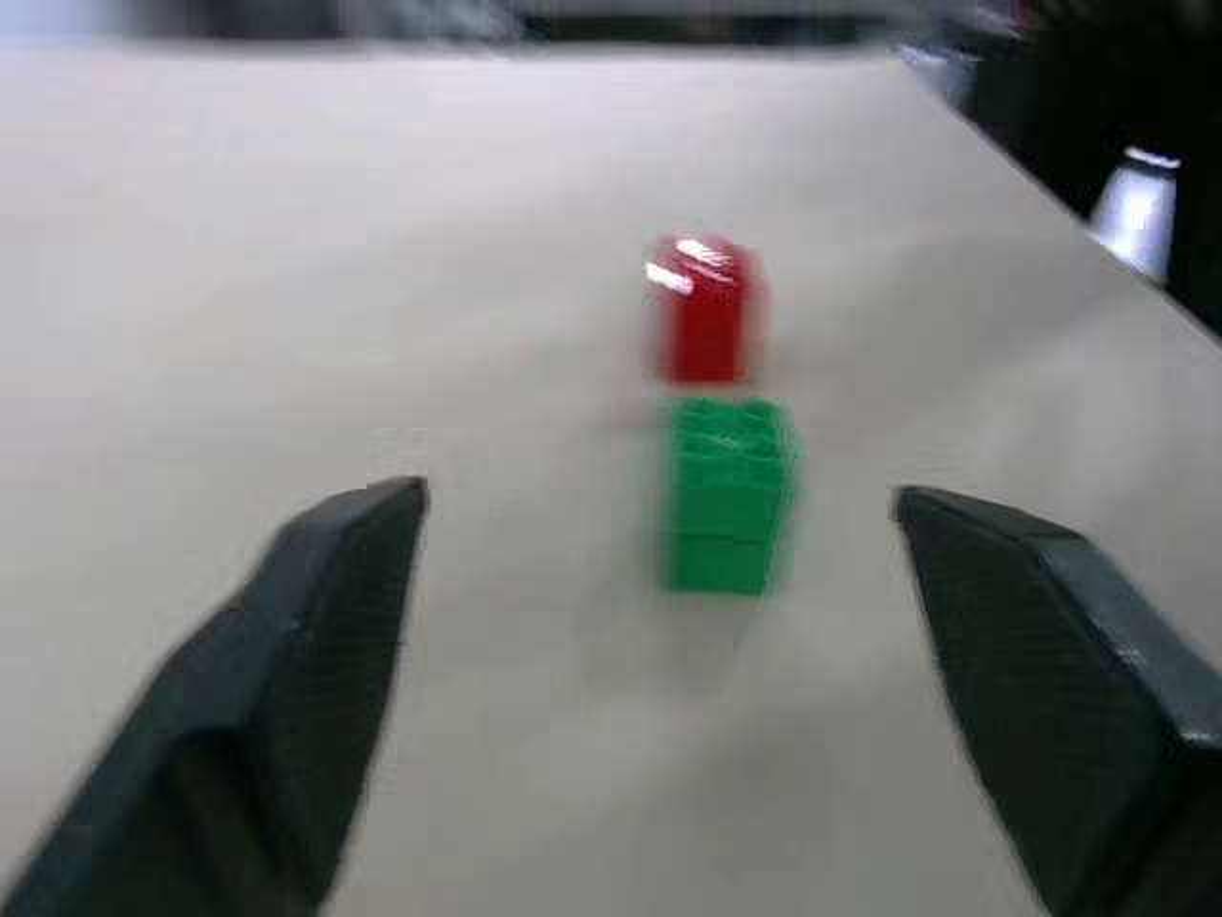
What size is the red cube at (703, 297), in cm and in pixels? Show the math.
Physical span ≈ 4.8 cm
Opposite edges: (703, 239), (703, 383)
Span in the image = 383 − 239 = 144 px
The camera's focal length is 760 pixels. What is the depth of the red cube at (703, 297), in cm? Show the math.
Depth = focal length × physical span / span in the image = 760 × 4.8 / 144 = 25.3 cm
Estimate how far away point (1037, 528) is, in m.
0.08
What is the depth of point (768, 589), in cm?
18.4
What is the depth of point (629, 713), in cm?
15.8
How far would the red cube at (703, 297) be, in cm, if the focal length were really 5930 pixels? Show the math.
Depth = focal length × physical span / span in the image = 5930 × 4.8 / 144 = 197.7 cm
